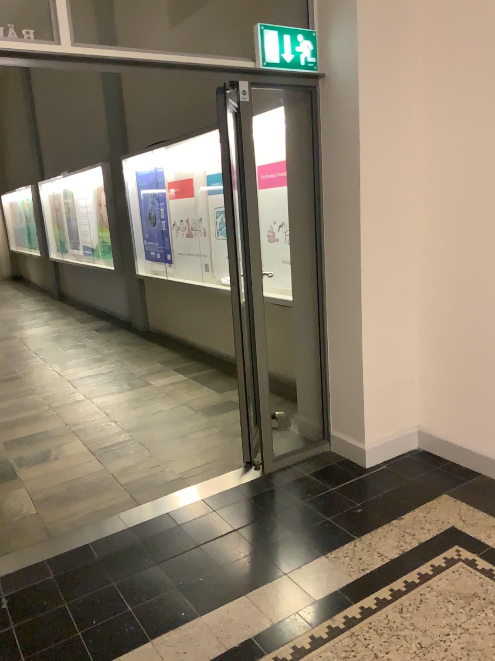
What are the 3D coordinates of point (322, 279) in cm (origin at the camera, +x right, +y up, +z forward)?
(45, 27, 324)

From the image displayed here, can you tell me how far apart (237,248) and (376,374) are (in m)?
1.07

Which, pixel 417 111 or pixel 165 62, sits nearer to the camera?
pixel 165 62

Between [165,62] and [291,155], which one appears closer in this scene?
[165,62]

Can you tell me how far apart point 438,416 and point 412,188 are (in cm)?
132

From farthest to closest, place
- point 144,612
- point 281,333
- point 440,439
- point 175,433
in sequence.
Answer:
1. point 281,333
2. point 175,433
3. point 440,439
4. point 144,612

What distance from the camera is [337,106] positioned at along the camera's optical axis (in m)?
2.84

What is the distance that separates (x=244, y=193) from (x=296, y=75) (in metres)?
0.67

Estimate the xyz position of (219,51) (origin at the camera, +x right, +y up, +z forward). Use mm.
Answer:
(-238, 2363, 4719)

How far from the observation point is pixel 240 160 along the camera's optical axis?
9.36 ft

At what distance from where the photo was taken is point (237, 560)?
2.35m

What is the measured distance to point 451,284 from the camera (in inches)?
116

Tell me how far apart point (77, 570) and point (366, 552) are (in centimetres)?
126

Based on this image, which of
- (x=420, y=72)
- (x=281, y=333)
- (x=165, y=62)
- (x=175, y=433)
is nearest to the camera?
(x=165, y=62)

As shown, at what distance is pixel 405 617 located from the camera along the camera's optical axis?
1.98 meters

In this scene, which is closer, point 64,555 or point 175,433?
point 64,555

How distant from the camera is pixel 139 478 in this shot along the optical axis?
3.16 m

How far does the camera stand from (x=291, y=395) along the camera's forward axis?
4.25 m

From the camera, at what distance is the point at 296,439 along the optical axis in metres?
3.49

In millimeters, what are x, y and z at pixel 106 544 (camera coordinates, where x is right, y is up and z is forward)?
(-658, -1034, 2531)

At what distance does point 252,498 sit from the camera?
285 centimetres

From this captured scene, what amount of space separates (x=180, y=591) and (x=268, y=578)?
36 centimetres

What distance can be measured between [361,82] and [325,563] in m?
2.29
